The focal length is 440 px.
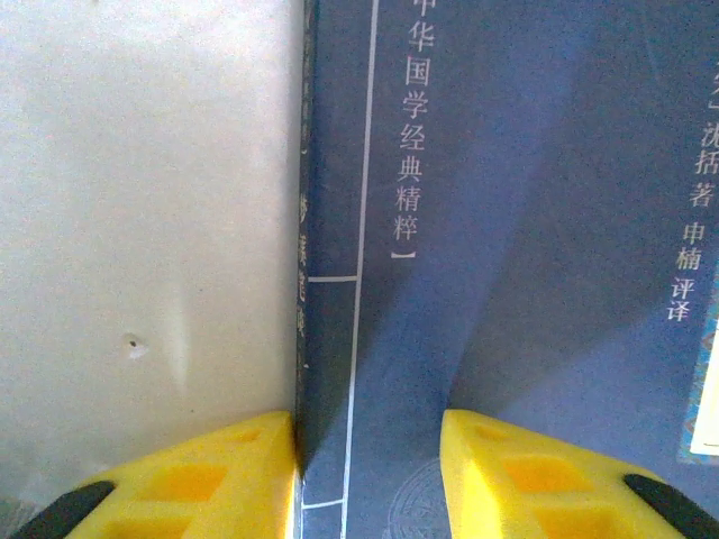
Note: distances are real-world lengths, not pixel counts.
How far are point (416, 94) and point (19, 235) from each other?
6.5 centimetres

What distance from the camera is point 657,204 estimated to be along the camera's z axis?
8.8cm

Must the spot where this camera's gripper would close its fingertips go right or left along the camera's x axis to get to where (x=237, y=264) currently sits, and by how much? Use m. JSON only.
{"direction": "left", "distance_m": 0.023}

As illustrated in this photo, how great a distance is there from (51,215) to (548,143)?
0.08 m

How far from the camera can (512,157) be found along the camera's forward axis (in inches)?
3.15

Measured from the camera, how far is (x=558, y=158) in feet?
0.27

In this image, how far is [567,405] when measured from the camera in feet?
0.31

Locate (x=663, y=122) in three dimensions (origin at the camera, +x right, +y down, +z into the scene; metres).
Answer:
(0.058, -0.028, 0.084)

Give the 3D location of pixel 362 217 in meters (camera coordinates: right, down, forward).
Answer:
(0.000, -0.009, 0.076)

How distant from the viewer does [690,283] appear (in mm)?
92

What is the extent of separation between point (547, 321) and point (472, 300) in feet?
0.06

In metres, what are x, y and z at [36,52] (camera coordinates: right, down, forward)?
(-0.044, -0.029, 0.060)

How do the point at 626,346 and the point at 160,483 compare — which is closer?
the point at 160,483

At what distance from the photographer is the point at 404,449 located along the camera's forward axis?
0.295ft

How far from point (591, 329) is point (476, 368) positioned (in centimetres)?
2.6

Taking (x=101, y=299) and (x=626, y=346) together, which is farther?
(x=626, y=346)

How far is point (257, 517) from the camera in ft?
0.22

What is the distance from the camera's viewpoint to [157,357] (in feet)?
0.25

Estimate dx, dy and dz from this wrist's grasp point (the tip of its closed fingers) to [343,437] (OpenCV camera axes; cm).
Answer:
(-0.5, -0.2, -0.8)

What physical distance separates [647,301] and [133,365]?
102 millimetres

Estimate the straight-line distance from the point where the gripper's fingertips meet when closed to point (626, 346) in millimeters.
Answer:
58

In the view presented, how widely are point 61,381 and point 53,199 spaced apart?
0.03 meters

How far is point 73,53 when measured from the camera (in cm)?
6.1
